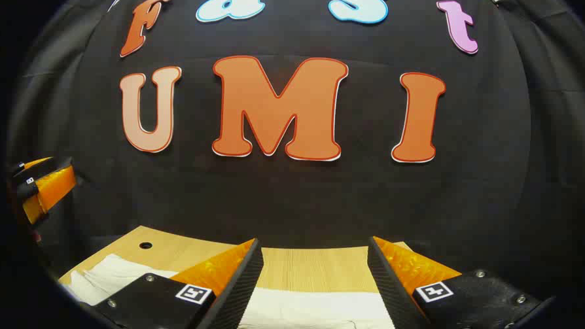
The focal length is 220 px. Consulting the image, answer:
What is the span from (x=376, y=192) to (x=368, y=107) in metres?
0.30

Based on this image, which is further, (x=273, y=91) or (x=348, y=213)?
(x=348, y=213)

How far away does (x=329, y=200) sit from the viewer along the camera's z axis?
0.62m

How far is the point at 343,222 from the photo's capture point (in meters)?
0.65

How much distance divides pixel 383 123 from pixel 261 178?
394mm

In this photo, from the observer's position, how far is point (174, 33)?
0.47m

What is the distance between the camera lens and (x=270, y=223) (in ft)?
2.14

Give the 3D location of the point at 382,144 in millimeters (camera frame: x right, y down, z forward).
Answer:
(259, -62, 561)

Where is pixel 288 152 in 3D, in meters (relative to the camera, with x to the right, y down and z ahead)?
(-0.010, -0.038, 0.572)

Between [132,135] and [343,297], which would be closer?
[343,297]

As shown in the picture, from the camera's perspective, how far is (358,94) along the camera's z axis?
51.9 cm

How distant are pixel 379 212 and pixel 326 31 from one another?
66.0 centimetres

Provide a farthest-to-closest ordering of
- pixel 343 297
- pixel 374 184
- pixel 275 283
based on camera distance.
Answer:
pixel 374 184 → pixel 275 283 → pixel 343 297

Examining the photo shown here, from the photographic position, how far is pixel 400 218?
0.65 m

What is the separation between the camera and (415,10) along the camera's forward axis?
414 mm

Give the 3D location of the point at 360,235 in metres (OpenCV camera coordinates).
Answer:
(0.234, 0.289, 0.671)

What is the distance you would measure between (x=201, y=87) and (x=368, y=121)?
0.48m

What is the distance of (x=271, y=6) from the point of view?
1.445 ft

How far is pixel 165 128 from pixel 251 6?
493mm

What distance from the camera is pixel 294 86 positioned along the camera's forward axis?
1.687 ft

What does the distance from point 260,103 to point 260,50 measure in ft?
0.55

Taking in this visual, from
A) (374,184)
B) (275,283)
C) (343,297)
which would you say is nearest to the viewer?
(343,297)

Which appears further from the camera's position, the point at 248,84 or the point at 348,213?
the point at 348,213
